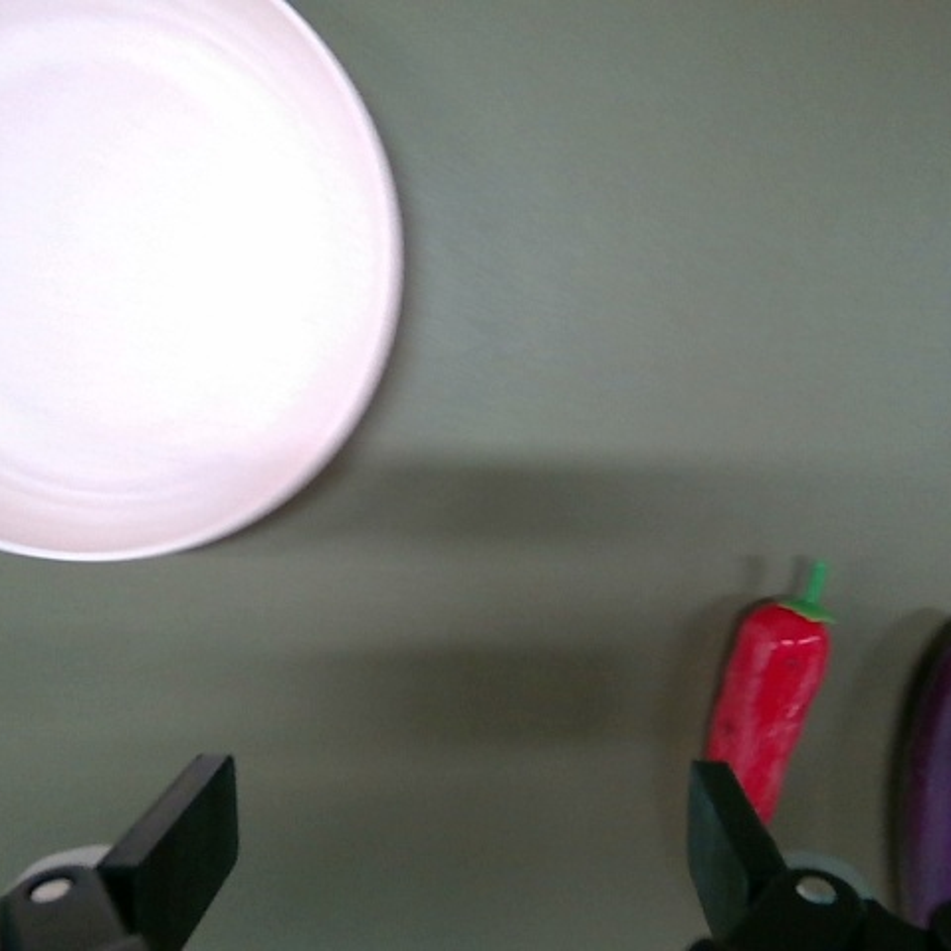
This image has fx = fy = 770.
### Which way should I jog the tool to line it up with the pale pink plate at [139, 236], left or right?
left

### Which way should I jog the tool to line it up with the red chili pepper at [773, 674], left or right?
right

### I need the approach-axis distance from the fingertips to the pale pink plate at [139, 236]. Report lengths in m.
0.104 meters

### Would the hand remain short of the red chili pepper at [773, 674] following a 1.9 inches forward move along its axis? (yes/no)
yes

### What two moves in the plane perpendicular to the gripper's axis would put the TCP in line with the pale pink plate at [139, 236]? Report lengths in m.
0.115 meters left; 0.137 meters up

